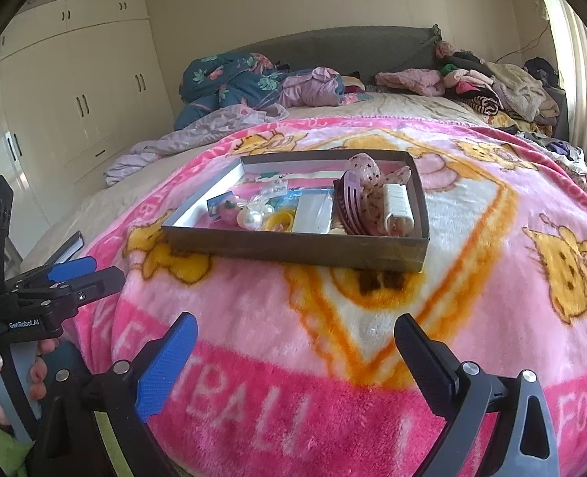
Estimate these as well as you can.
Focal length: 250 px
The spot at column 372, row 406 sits 129 mm from the camera.
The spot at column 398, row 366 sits 147 mm from the camera.
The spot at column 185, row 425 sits 141 mm from the camera.
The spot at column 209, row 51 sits 1933 mm from the camera.
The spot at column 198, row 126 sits 1042 mm from the camera.
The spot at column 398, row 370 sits 145 mm from the camera.
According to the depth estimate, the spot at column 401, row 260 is 200 mm from the camera.
